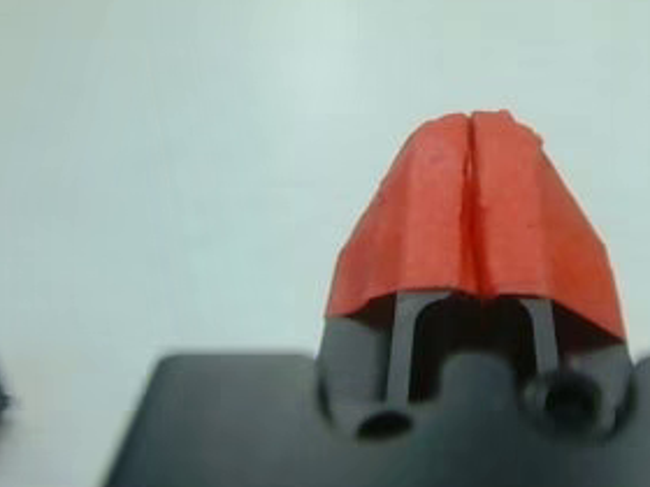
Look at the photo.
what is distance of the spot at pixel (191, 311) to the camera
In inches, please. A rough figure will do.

approx. 10 inches

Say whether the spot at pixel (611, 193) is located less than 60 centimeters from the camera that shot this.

yes

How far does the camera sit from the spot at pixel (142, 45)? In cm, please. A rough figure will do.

approx. 48 centimeters

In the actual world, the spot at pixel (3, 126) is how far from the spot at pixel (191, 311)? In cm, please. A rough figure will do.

approx. 20 centimeters

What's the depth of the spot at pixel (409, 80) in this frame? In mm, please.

approx. 414 millimeters

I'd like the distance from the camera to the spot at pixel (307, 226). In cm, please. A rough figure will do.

approx. 29 centimeters

